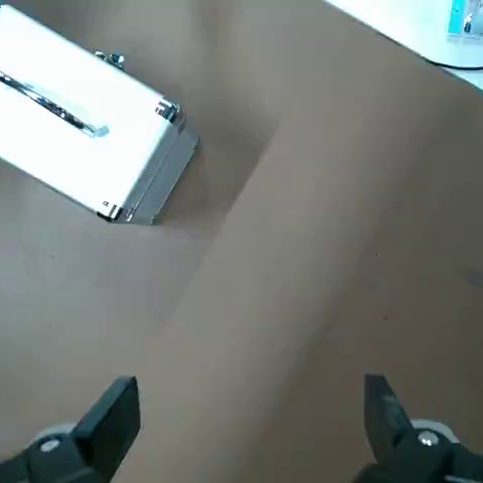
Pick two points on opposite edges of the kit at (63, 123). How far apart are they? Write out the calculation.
Actual size ≈ 15.9 cm
Edges: (33, 176), (102, 55)
Size in the image = √((102 - 33)² + (176 - 55)²) = 139 px
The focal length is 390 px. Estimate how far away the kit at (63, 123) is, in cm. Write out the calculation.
Distance from the camera = focal length × actual size / size in the image = 390 × 15.9 / 139 = 44.6 cm
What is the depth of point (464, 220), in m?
0.611
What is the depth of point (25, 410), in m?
0.599
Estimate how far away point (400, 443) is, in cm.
9.6
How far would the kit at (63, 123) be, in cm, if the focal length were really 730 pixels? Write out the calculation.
Distance from the camera = focal length × actual size / size in the image = 730 × 15.9 / 139 = 83.5 cm
